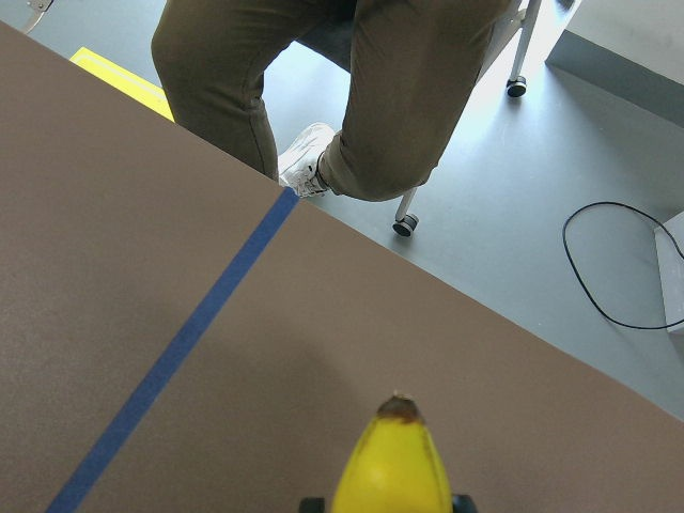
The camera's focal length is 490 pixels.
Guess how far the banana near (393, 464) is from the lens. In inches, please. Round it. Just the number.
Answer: 6
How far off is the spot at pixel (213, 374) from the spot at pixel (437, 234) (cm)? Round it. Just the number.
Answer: 100
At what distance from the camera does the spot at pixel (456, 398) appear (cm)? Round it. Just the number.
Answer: 23
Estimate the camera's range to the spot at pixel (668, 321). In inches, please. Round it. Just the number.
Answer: 45
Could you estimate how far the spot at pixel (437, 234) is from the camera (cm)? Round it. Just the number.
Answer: 118
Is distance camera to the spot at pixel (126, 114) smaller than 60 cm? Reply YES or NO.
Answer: YES.
